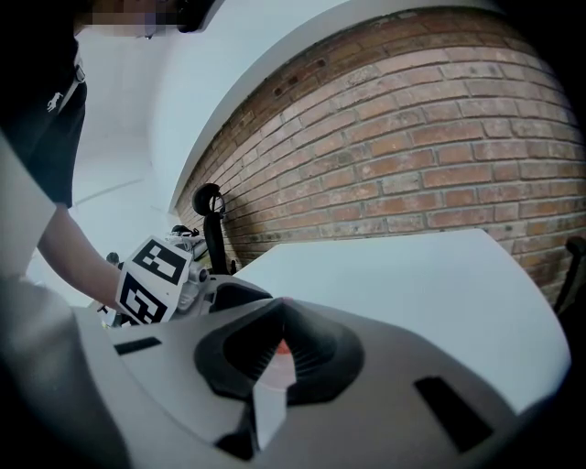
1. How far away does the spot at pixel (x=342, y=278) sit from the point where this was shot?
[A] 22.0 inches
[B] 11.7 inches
B
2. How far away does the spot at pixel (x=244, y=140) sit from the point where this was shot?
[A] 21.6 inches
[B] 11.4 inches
A
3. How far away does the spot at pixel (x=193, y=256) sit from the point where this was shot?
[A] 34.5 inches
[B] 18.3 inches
A
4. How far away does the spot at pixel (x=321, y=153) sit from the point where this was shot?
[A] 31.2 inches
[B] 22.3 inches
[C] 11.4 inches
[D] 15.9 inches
D
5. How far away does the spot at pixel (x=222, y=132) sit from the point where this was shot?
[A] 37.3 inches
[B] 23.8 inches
B
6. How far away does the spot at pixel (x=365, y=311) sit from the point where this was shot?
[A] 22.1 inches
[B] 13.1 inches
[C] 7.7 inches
C
